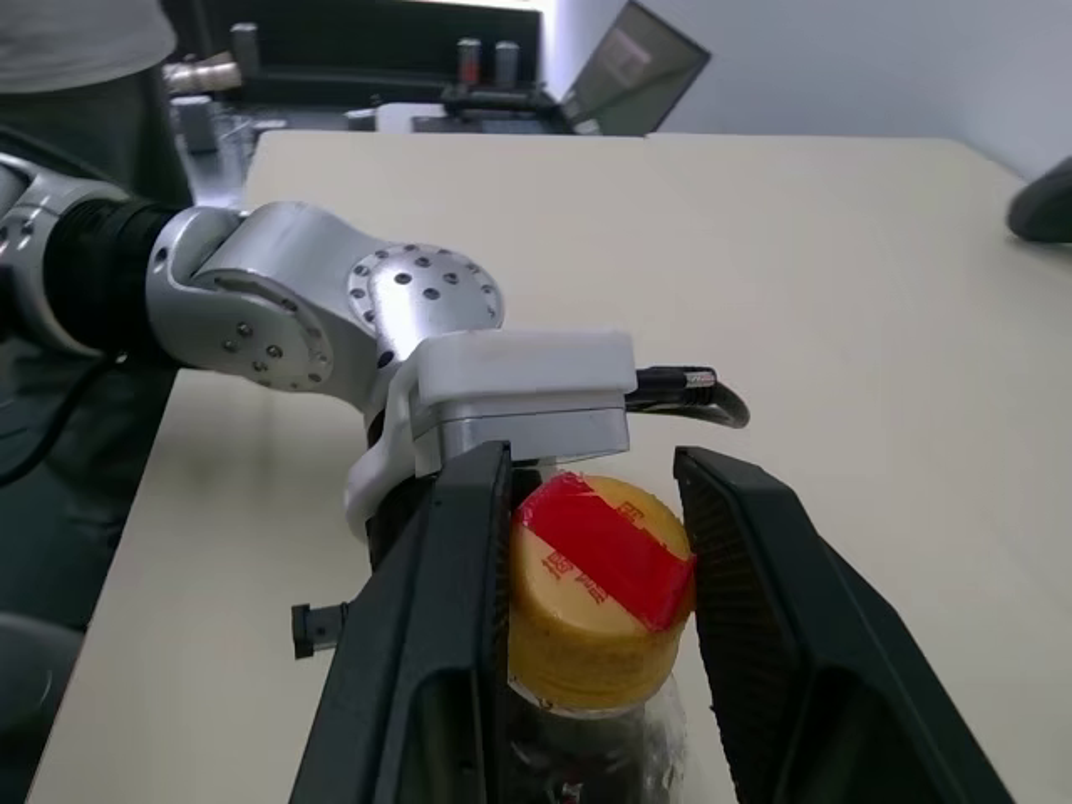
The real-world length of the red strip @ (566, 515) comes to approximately 2.3 cm.
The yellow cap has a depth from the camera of 8.1 cm.
